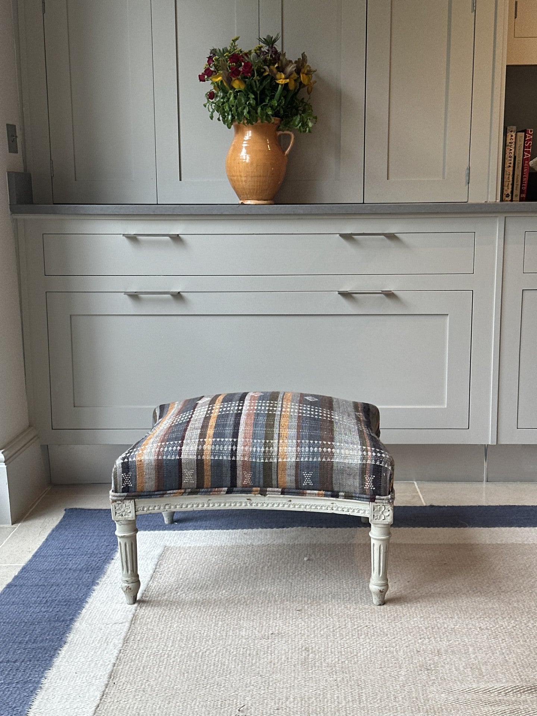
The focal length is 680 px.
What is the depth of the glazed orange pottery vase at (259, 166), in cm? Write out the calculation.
Opposite edges: (258, 122), (258, 204)
Physical size ≈ 30.0 cm
Apparent size = 204 - 122 = 82 px
Distance from the camera = focal length * physical size / apparent size = 680 * 30.0 / 82 = 248.8 cm
